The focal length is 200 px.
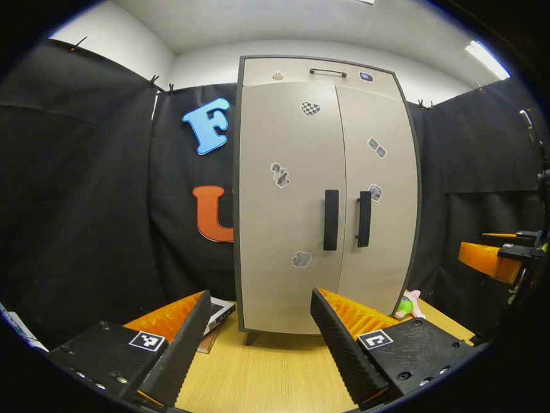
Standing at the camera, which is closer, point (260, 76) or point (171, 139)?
point (260, 76)

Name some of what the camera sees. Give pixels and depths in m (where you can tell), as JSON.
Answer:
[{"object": "worktop", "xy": [267, 379]}, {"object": "shoe cabinet", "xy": [304, 198], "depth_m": 0.422}]

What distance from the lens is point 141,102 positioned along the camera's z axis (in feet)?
2.39

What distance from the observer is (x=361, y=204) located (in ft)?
1.34

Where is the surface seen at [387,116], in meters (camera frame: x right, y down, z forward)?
(0.292, -0.260, 0.405)

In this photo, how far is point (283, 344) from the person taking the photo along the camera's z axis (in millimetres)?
499

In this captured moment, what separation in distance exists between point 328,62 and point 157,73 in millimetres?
1664

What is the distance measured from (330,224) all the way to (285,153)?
198 mm

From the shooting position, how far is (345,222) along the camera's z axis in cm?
42.1

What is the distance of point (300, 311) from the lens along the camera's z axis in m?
0.44

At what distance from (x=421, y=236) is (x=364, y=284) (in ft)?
2.43

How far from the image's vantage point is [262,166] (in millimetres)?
423

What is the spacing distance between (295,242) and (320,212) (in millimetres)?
92

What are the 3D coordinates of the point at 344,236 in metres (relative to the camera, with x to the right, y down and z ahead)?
(0.157, 0.076, 0.424)

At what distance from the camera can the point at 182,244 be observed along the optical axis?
92.2cm

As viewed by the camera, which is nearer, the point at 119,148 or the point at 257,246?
the point at 257,246

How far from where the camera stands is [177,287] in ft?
3.06

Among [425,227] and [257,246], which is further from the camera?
[425,227]
